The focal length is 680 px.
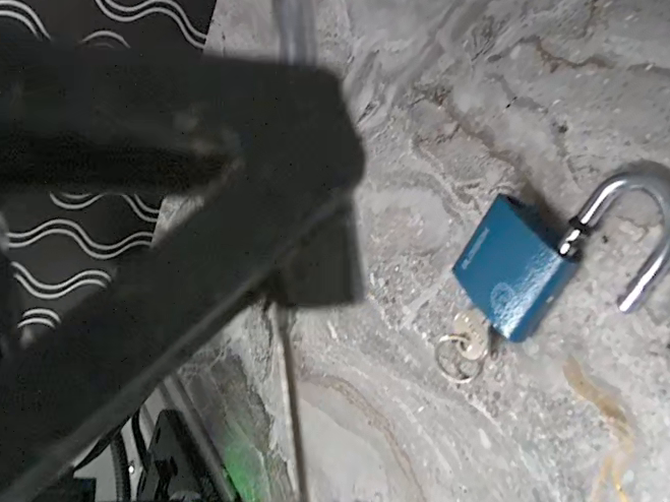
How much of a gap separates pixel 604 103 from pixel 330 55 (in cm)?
18.8

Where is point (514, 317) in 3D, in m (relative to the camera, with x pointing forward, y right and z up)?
(0.240, 0.061, -0.020)

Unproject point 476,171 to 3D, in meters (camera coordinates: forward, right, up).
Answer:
(0.278, 0.057, 0.032)

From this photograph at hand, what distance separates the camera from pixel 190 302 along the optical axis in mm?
76

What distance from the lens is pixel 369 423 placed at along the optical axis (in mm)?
315

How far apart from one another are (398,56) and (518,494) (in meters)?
0.191

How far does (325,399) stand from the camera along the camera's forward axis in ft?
1.136

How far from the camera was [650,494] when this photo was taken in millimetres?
207

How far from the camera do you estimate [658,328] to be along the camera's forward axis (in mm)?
210

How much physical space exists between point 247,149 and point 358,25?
30.2 cm

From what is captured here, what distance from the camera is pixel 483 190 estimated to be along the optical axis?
273 millimetres

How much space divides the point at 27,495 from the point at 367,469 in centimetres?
25.4

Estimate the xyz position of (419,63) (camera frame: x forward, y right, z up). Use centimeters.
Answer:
(31.5, 3.9, 8.4)

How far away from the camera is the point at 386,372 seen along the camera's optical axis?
31.1cm

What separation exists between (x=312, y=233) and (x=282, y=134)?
0.012 m

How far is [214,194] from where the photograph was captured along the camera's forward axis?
0.255 ft

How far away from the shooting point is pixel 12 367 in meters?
0.069
